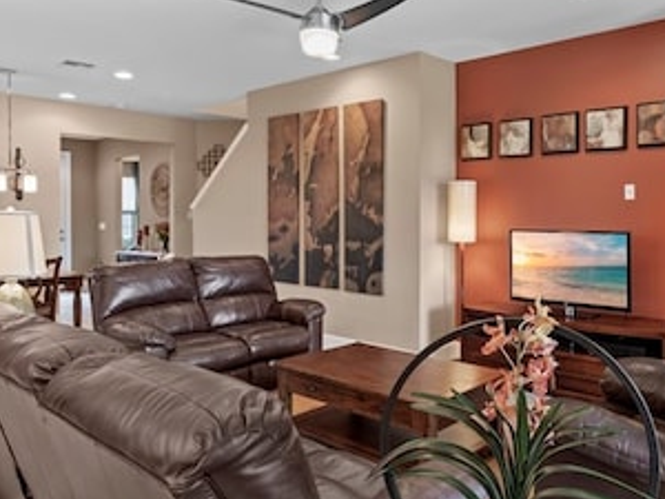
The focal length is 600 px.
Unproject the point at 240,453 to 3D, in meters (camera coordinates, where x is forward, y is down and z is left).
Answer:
(1.10, 0.36, 0.15)

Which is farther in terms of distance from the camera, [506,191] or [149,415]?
[506,191]

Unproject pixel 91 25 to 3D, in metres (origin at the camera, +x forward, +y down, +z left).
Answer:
(4.76, -1.72, 1.79)

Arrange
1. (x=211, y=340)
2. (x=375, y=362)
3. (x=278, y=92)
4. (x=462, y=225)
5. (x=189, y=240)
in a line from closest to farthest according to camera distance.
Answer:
(x=375, y=362), (x=211, y=340), (x=462, y=225), (x=278, y=92), (x=189, y=240)

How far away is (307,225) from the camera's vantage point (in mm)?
6321

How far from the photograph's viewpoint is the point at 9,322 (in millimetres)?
2069

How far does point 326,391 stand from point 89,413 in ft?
6.45

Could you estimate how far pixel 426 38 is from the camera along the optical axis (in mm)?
4708

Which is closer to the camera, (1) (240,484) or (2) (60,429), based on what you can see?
(1) (240,484)

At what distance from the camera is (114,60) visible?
5.87 m

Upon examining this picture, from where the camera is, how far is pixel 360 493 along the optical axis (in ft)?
5.66

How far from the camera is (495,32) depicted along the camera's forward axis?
4.48 m

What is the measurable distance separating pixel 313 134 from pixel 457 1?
2590 millimetres

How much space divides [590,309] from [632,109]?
156 cm

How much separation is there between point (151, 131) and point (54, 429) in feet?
26.7

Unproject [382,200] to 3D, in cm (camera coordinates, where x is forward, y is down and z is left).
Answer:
(552, -46, -50)

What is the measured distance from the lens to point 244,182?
7.20 meters

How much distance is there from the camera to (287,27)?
15.0 feet

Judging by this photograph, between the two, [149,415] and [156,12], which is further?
[156,12]

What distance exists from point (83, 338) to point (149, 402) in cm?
69

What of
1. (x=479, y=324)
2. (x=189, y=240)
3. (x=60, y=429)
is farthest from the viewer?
(x=189, y=240)

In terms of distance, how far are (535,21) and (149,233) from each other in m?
7.42

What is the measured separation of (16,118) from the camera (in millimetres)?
7759
